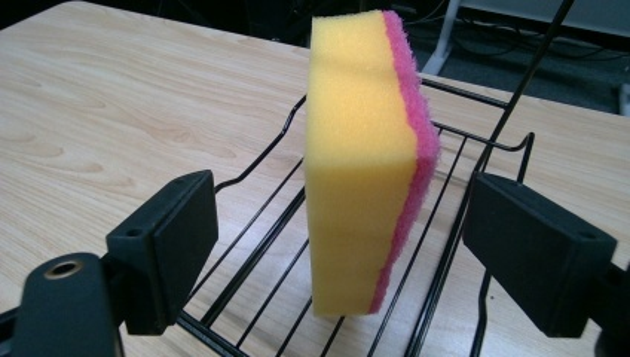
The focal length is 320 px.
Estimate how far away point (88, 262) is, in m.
0.061
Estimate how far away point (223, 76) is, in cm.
34.9
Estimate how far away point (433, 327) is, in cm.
17.8
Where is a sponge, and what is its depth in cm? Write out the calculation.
Pixel: (364, 162)
Endpoints: (305, 163), (436, 163)
Size in pixels = 436 − 305 = 131 px
Actual size ≈ 2.9 cm
Depth = focal length × actual size / size in pixels = 320 × 2.9 / 131 = 7.1 cm
